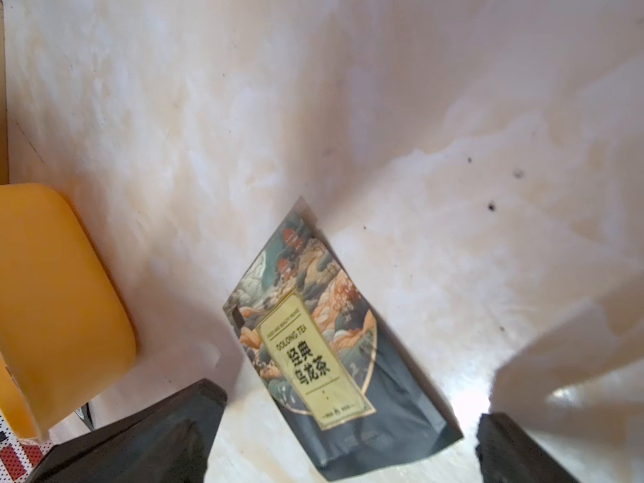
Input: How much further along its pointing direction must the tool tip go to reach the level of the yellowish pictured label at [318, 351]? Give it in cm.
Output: 4.2 centimetres or so.
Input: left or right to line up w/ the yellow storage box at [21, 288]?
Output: left
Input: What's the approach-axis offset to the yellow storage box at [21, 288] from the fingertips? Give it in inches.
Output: Approximately 3.7 inches.
